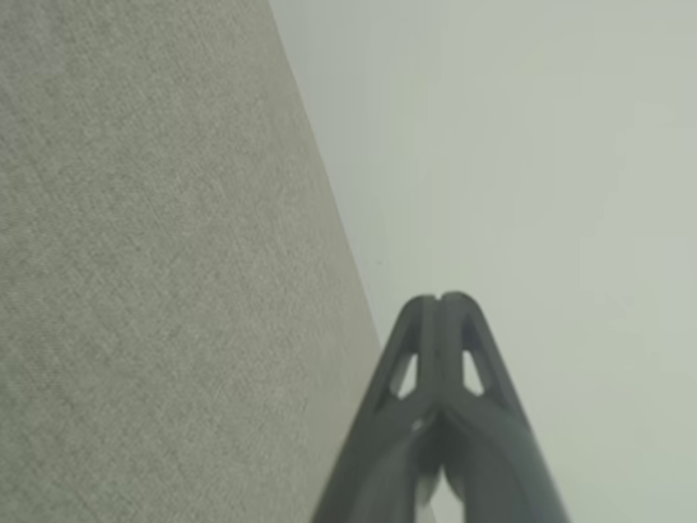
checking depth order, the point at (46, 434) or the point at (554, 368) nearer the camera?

the point at (46, 434)

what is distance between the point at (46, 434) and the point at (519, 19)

0.523 metres

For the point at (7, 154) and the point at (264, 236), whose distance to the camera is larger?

the point at (264, 236)

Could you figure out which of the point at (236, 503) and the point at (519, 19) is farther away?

the point at (519, 19)

